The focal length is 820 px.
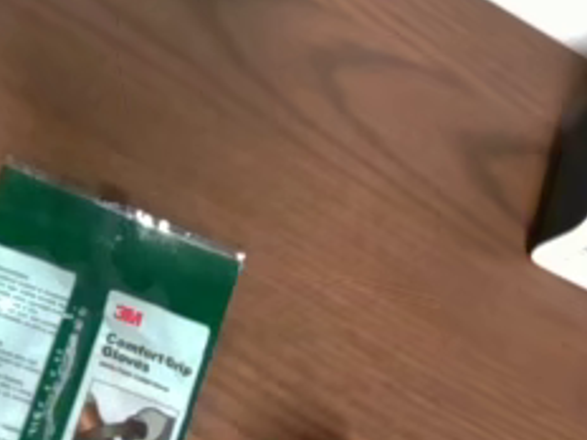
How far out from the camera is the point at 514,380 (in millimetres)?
531

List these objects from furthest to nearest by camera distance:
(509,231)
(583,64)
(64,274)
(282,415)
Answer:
(583,64), (509,231), (282,415), (64,274)

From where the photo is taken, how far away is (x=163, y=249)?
0.442m

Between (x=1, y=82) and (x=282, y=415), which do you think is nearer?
(x=1, y=82)

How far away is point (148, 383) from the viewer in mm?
417

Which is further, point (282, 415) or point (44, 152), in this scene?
point (282, 415)

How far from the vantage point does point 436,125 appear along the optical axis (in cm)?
54.2

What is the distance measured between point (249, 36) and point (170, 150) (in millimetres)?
89

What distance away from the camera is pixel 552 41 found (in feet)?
1.954

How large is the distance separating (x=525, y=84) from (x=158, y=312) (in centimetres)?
29.7

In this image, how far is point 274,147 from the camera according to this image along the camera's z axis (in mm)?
489

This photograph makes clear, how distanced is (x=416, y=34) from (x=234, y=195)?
0.168 metres

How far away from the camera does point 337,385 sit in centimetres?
47.8

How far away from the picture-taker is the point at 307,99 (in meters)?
0.506

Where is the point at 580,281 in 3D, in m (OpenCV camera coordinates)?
(0.173, 0.039, 0.555)

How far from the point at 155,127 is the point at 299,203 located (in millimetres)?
95

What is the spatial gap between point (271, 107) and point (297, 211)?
0.063 meters

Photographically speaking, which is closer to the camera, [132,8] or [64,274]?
[64,274]

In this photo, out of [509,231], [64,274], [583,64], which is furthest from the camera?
[583,64]

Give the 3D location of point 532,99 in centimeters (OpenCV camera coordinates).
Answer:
(15.0, -7.7, 57.9)

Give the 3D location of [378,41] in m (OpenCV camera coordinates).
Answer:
(0.049, -0.110, 0.535)

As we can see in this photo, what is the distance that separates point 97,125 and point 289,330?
157 mm

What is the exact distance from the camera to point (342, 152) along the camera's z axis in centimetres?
50.9
